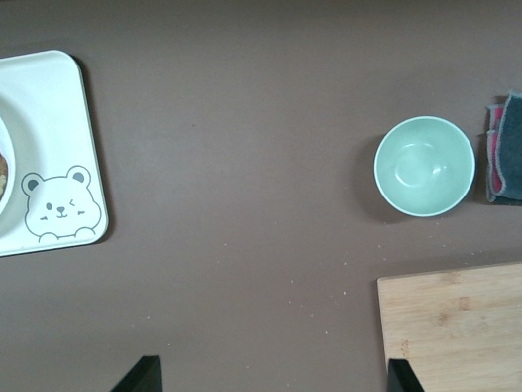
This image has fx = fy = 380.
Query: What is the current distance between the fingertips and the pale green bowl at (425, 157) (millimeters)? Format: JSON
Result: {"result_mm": 404}
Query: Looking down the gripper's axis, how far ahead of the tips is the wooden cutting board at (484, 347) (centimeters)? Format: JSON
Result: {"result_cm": 33.7}
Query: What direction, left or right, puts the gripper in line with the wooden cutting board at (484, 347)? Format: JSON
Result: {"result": "right"}
